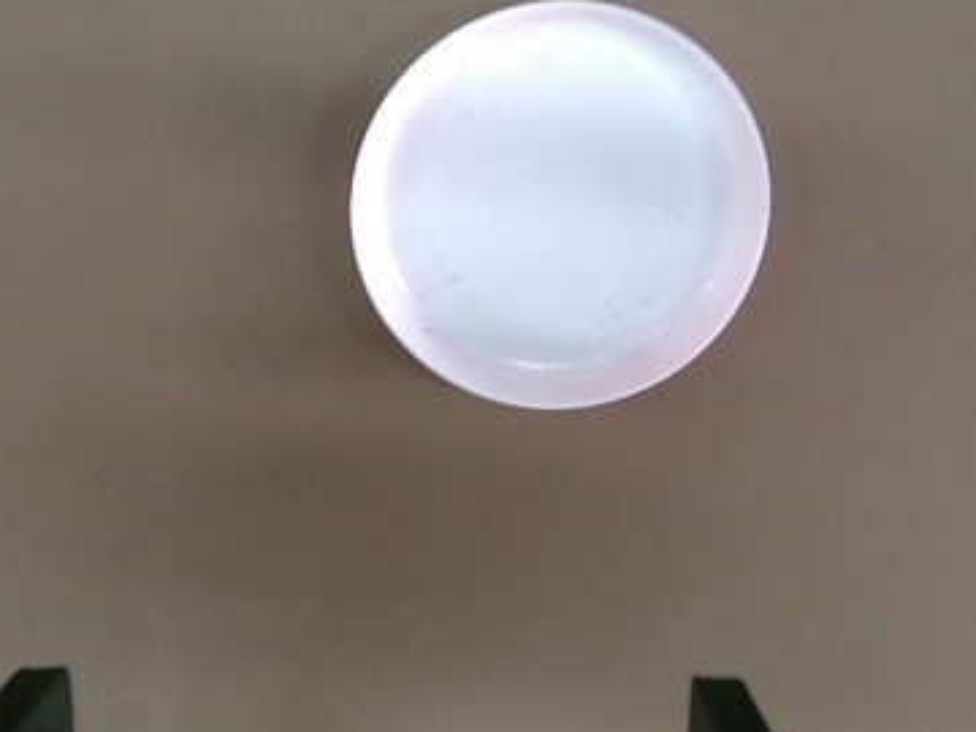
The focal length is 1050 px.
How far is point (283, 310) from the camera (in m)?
0.50
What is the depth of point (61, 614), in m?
0.55
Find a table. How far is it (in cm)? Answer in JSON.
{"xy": [372, 708], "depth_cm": 57.1}
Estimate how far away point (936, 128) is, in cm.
46.9
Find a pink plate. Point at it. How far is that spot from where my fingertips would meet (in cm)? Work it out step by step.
Where the fingertips would meet: pixel (390, 701), depth ≈ 16.4 cm
Pink plate: pixel (562, 199), depth ≈ 47.9 cm
Forward = object depth - fingertip depth = 47.9 - 16.4 = 31.5 cm
Right of the fingertips ≈ 5.8 cm
Down from the fingertips ≈ -11.4 cm
Distance = sqrt(forward^2 + right^2 + down^2) = sqrt(31.5^2 + 5.8^2 + (-11.4)^2) = 34.0 cm
